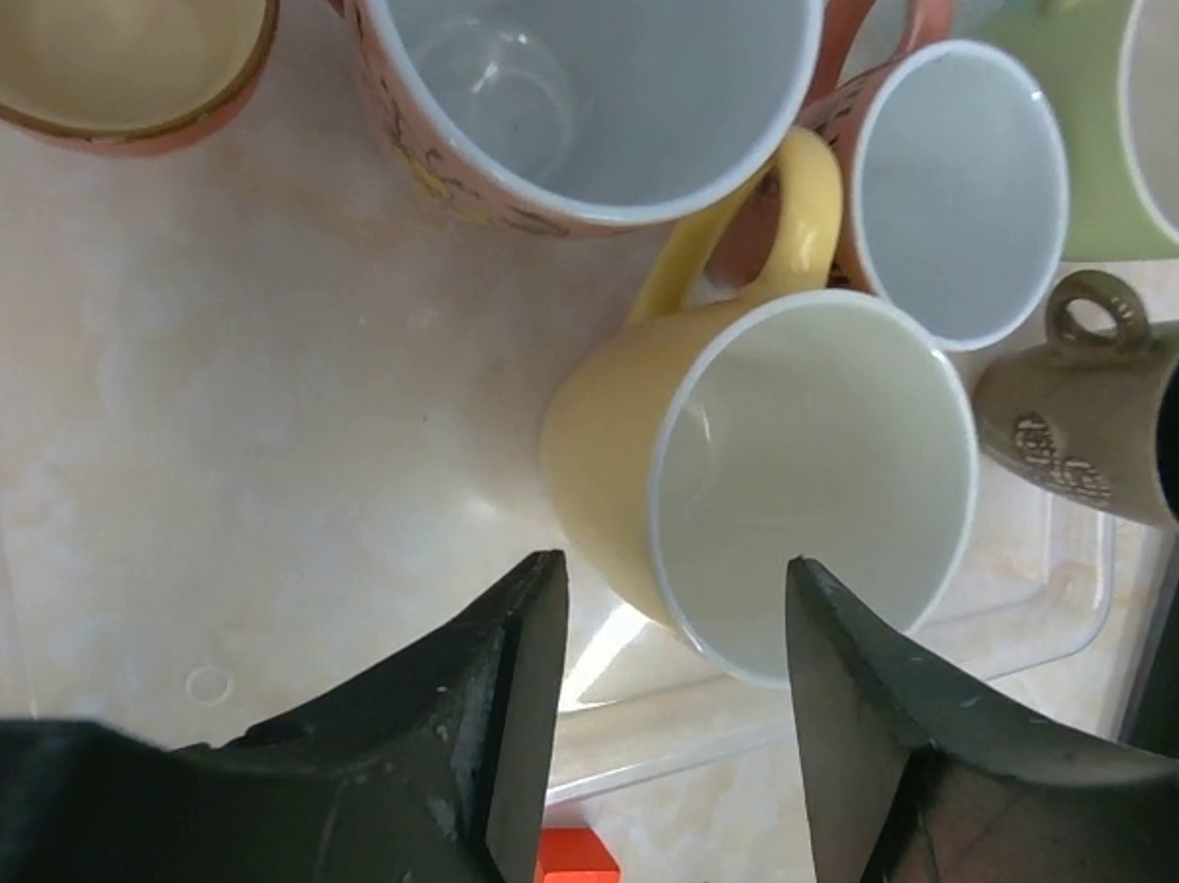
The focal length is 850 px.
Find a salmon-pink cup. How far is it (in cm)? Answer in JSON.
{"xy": [578, 118], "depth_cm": 23.4}
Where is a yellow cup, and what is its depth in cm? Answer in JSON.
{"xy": [803, 451], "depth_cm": 21.2}
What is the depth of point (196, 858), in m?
0.042
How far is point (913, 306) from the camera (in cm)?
20.5
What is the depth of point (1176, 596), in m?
0.368
